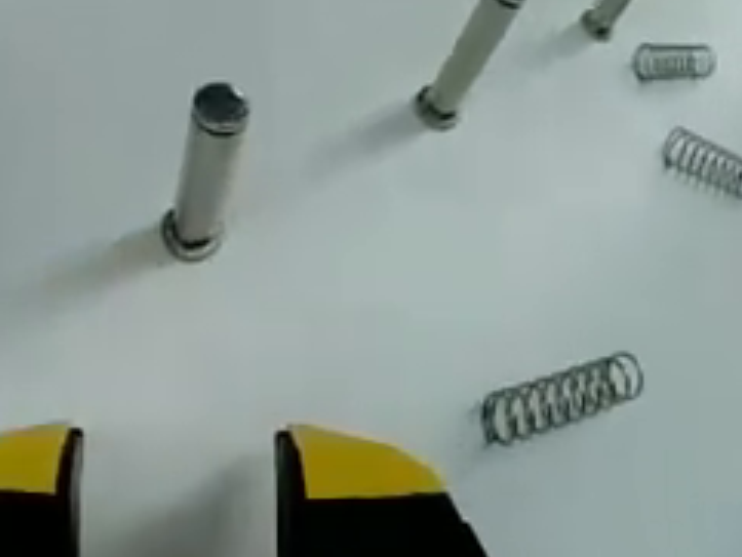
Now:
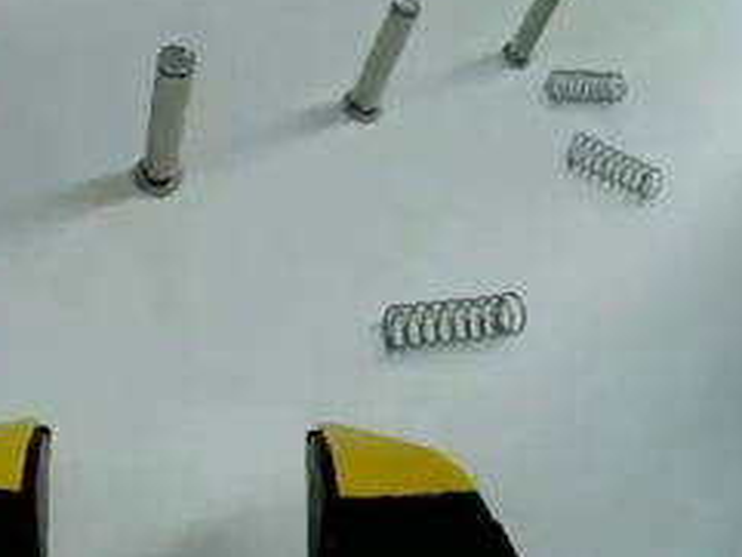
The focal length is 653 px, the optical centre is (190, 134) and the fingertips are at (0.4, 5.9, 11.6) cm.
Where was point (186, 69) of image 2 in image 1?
[234, 124]
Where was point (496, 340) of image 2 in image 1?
[609, 410]
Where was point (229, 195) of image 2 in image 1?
[286, 236]
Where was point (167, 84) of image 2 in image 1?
[209, 141]
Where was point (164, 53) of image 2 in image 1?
[203, 99]
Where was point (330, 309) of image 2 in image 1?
[411, 371]
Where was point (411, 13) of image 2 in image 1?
[514, 3]
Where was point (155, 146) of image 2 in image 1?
[189, 204]
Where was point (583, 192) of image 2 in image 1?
[680, 196]
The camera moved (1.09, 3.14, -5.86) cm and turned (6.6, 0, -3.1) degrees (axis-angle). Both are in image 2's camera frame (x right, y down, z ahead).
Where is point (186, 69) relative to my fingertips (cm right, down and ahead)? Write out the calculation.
Match in image 1: (234, 124)
Lens distortion: small
With the camera's turn undone = (234, 124) rotated by (-6.6, 0, 3.1) degrees = (233, 202)
Disparity in y = 202 - 69 = 133 px
Pixels from centre = 202 - 134 = 68 px
Depth = (focal length · move down - pixels from centre · move ahead) / disparity = (653 · 3.14 - 68 · (-5.86)) / 133 = (2050.42 - (-398.48)) / 133 = 2448.9 / 133 = 18.4 cm
Right of the camera = (x - centre x) · depth / focal length = (186 - 190) · 18.4 / 653 = -0.1 cm
Down from the camera = (y - centre y) · depth / focal length = (69 - 134) · 18.4 / 653 = -1.8 cm
Offset = (right, down, depth) - fingertips = (-0.1, -1.8, 18.4) - (0.4, 5.9, 11.6) = (-0.5, -7.7, 6.8) cm
Would closing now pinch that exact spot? no
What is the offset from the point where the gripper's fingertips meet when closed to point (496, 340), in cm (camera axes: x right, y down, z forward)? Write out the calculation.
Match in image 1: (609, 410)
Lens distortion: too large to triangulate
Estimated depth ≈ 20.4 cm
Right of the camera ≈ 10.8 cm
Down from the camera ≈ 7.3 cm
Offset = (right, down, depth) - fingertips = (10.8, 7.3, 20.4) - (0.4, 5.9, 11.6) = (10.4, 1.4, 8.8) cm
Would closing now pinch that exact spot? no
